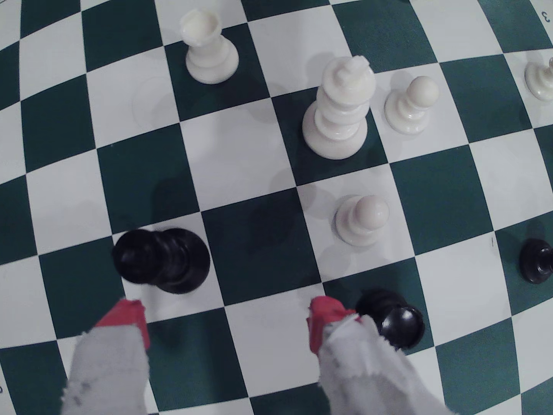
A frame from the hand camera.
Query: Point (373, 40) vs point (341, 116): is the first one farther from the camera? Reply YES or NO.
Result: YES
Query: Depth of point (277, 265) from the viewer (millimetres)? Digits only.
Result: 174
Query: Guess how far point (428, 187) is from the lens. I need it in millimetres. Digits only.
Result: 177
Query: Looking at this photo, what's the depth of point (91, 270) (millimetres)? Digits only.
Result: 175
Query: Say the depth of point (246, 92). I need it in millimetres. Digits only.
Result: 184
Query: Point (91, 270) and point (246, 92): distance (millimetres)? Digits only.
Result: 94
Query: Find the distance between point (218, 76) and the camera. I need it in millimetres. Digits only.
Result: 180
